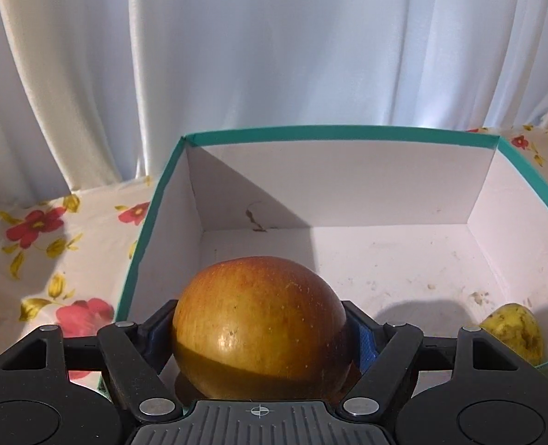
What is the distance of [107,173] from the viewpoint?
38.0cm

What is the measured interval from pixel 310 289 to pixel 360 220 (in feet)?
0.772

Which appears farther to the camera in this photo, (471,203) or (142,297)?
(471,203)

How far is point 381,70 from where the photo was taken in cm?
38.2

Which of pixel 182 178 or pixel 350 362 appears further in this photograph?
pixel 182 178

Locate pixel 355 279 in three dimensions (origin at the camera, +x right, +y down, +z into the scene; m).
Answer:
(0.070, 0.048, 0.289)

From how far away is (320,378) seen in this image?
0.096 metres

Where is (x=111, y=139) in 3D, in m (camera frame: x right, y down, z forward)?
(-0.185, -0.096, 0.358)

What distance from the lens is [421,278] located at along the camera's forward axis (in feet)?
0.939

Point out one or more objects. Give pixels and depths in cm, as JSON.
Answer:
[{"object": "yellow-green fruit", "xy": [517, 332], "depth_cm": 17.9}, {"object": "apple", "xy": [258, 325], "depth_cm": 9.5}, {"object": "teal box", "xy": [350, 133], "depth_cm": 26.9}]

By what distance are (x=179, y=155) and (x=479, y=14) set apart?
40.5cm

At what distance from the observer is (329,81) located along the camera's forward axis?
0.386 meters

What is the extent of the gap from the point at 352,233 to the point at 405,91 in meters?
0.227

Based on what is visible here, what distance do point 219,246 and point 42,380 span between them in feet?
0.858

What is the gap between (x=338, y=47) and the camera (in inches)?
13.96

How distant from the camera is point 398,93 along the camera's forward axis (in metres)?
0.414

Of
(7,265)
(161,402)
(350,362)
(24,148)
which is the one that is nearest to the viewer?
(161,402)

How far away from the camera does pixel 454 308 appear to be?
0.261m
